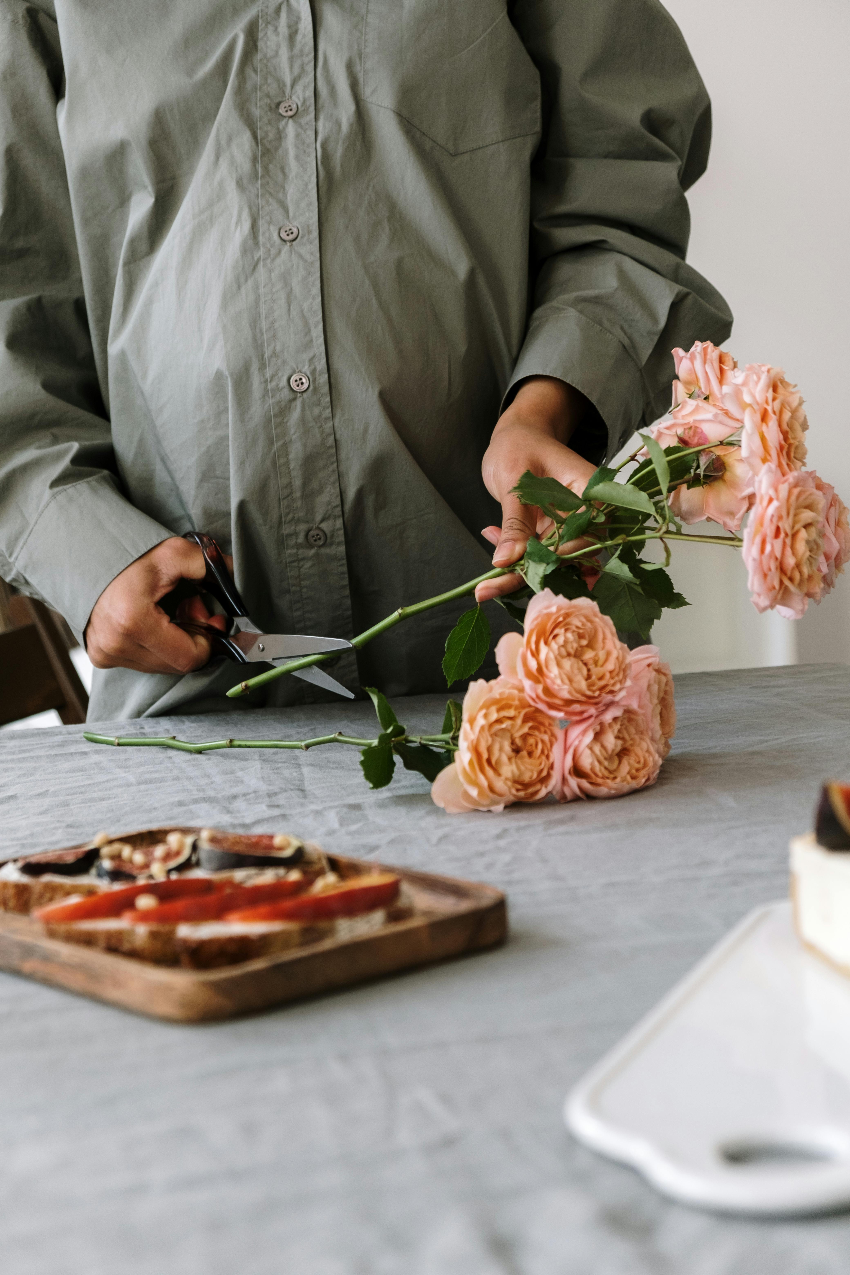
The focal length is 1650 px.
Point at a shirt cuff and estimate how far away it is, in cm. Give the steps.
Pixel: (84, 546)
Endpoints: (41, 596), (124, 497)
Span in the image = sqrt((124 - 41)^2 + (596 - 497)^2) = 129 px
True span: about 8.5 cm
Distance from the camera = focal length * true span / span in the image = 1650 * 8.5 / 129 = 108.7 cm
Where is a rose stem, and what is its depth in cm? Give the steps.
Pixel: (251, 744)
Endpoints: (88, 741), (450, 741)
Span in the image = 450 - 88 = 362 px
True span: about 22.0 cm
Distance from the camera = focal length * true span / span in the image = 1650 * 22.0 / 362 = 100.3 cm
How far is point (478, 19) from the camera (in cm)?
113.0
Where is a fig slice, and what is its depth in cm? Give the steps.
Pixel: (247, 851)
Endpoints: (198, 849), (303, 851)
Span in the image = sqrt((303 - 198)^2 + (851 - 849)^2) = 105 px
True span: about 4.6 cm
Distance from the camera = focal length * true span / span in the image = 1650 * 4.6 / 105 = 72.3 cm
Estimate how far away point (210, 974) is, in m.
0.621
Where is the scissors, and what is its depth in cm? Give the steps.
Pixel: (249, 633)
Endpoints: (184, 538), (352, 699)
Span in the image = sqrt((352 - 184)^2 + (699 - 538)^2) = 233 px
True span: about 14.6 cm
Distance from the camera = focal length * true span / span in the image = 1650 * 14.6 / 233 = 103.4 cm
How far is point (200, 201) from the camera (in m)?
1.117
